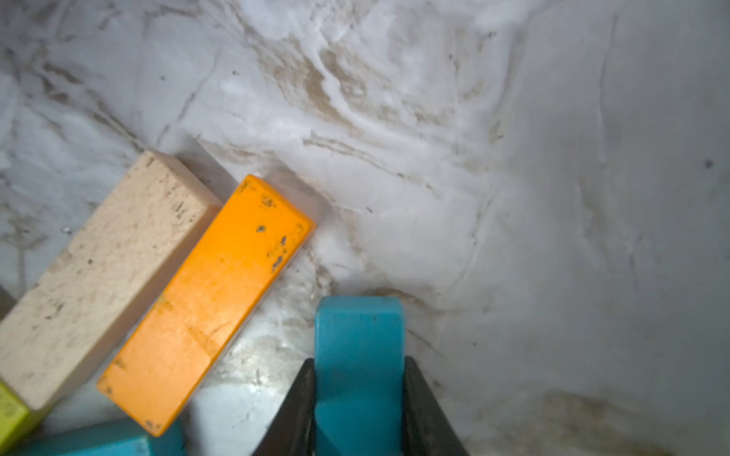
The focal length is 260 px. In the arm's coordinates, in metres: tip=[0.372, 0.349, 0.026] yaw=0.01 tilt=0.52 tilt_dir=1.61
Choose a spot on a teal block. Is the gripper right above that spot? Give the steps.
Teal block: pixel (359, 331)
Where the gripper would land: (361, 372)
Offset right in the picture ~ -0.001 m
Offset up in the picture ~ 0.019 m
Picture right, in the arm's axes = (cos(yaw), sin(yaw)) = (cos(0.01), sin(0.01)) = (1.000, 0.010)
Picture up, in the arm's axes = (-sin(yaw), cos(yaw)) = (-0.010, 1.000)
Move = offset right * picture right + offset up * picture up = -0.001 * (1.000, 0.010) + 0.019 * (-0.010, 1.000) = (-0.001, 0.019) m
Goal = tip + move = (0.372, 0.349) + (-0.001, 0.019) = (0.371, 0.368) m
Length of the move = sqrt((-0.001)**2 + 0.019**2) = 0.019 m
Lined up (within 0.02 m)? 0.019 < 0.02, so yes
